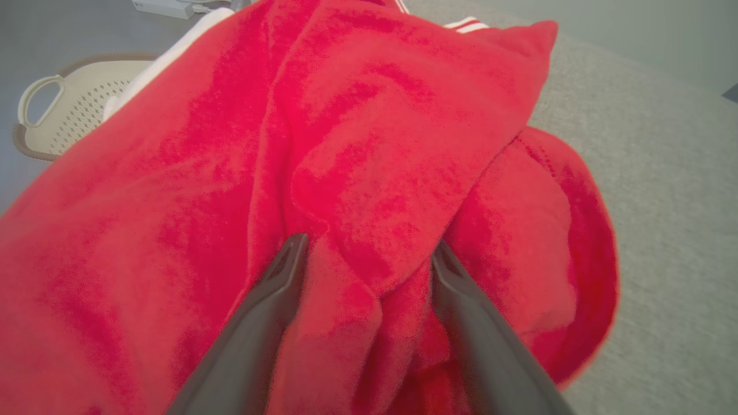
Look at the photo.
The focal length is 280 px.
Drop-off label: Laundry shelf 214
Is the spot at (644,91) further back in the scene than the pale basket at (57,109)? Nope.
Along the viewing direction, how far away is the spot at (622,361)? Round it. 4 in.
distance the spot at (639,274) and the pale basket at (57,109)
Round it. 33 in.
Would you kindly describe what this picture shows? Two dark gripper fingers are at a piece of soft red fabric with striped trim, with a pale perforated basket in the background.
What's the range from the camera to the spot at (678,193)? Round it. 5 in.
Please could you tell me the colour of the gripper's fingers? Dark grey
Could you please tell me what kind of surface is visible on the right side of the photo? A plain greyish surface
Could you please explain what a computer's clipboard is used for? It temporarily holds copied or cut data so that it can be pasted elsewhere.
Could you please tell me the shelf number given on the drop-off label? 214
